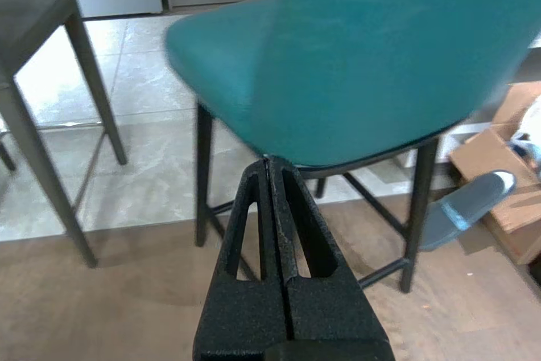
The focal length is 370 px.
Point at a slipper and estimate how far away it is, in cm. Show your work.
Position in the image: (463, 206)
Opposite edges: (454, 191), (473, 223)
Size in the image = sqrt((473 - 454)**2 + (223 - 191)**2) = 37 px
Actual size ~ 9.9 cm
Depth = focal length * actual size / size in the image = 370 * 9.9 / 37 = 99.0 cm
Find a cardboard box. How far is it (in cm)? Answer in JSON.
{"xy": [529, 218], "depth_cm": 85.3}
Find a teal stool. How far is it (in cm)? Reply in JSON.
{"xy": [342, 67], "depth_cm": 31.8}
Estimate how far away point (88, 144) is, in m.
1.393
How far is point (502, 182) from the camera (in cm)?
90.7
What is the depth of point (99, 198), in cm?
118.5
